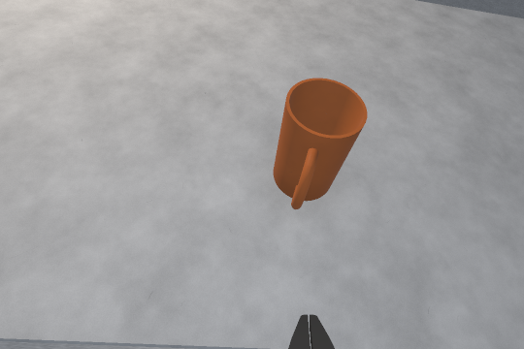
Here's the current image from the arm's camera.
The approach depth from the fingertips to the mug at 296,141 is about 14.7 cm.
The approach depth from the fingertips to the point at 324,230 is about 18.3 cm.
The approach depth from the fingertips to the point at 406,116 is about 33.8 cm.
Centering the tool tip on the point at 406,116 calls for a sideways translation of 16.8 cm right.
The arm's lateral step to align the jaws with the point at 324,230 is 3.0 cm right.
